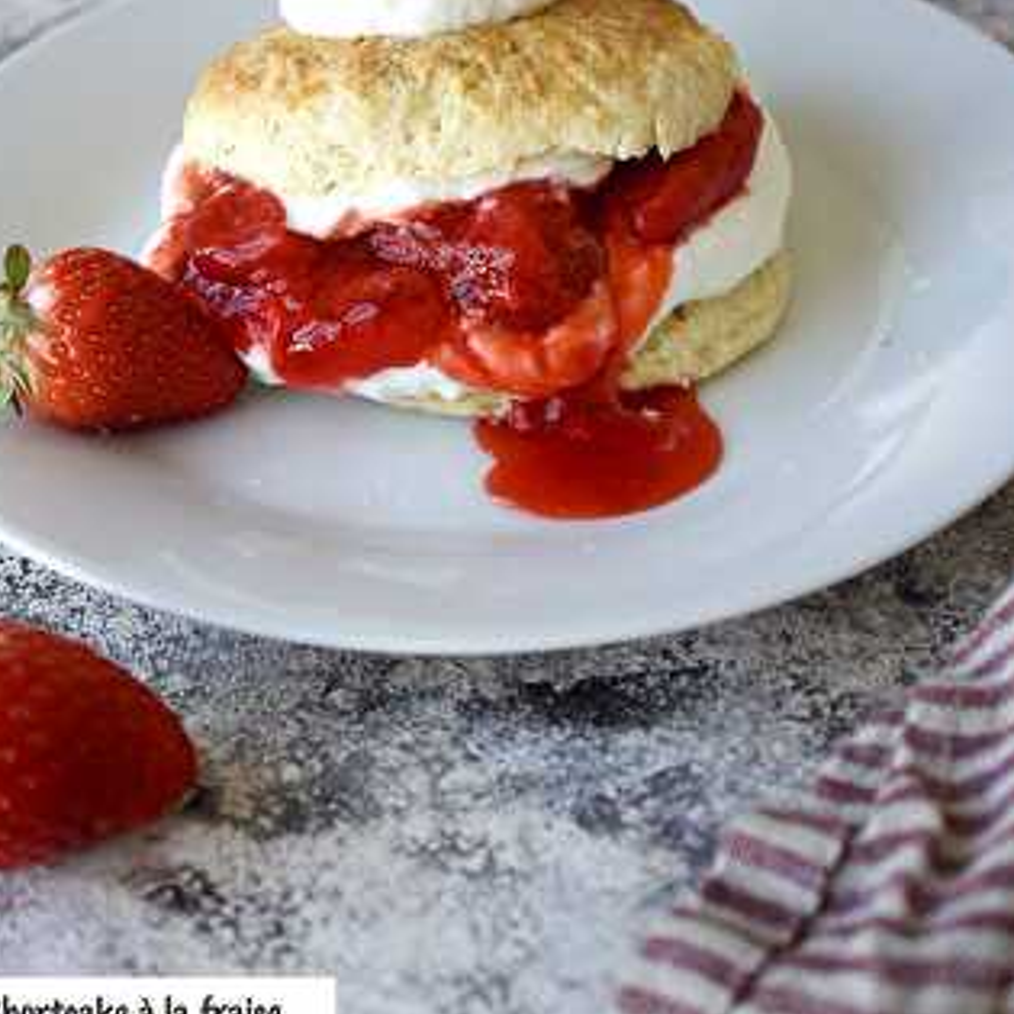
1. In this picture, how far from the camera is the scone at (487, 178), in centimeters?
about 44.9 centimeters
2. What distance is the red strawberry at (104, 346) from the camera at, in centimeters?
about 43.5 centimeters
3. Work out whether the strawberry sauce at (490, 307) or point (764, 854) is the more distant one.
the strawberry sauce at (490, 307)
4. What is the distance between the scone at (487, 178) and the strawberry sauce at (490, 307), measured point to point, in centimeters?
about 1.9 centimeters
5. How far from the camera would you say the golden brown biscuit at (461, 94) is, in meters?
about 0.448 meters
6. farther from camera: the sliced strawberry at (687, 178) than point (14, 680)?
yes
